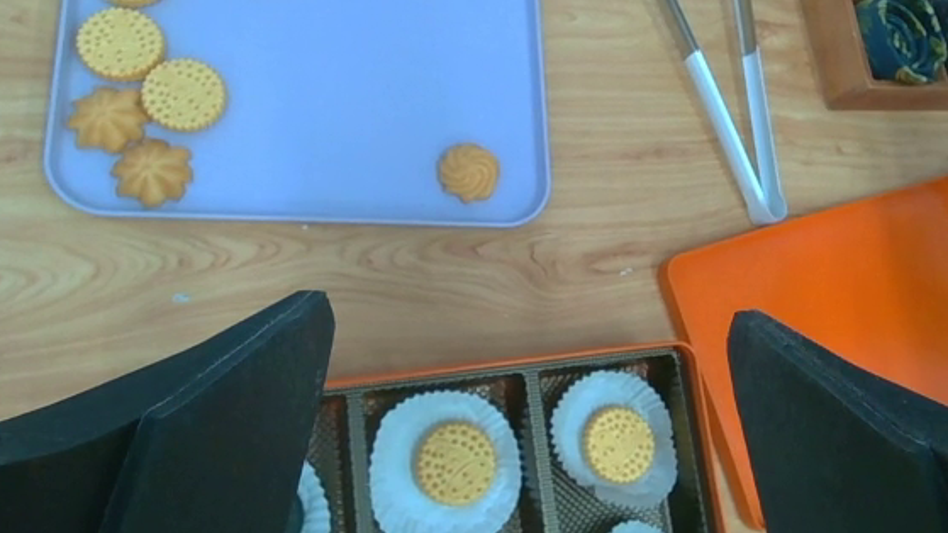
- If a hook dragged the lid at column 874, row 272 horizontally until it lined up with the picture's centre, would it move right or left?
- left
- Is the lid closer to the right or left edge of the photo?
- right
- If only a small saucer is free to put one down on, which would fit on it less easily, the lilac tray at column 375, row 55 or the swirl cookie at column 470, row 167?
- the lilac tray
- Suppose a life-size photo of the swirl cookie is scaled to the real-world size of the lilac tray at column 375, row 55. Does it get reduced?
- no
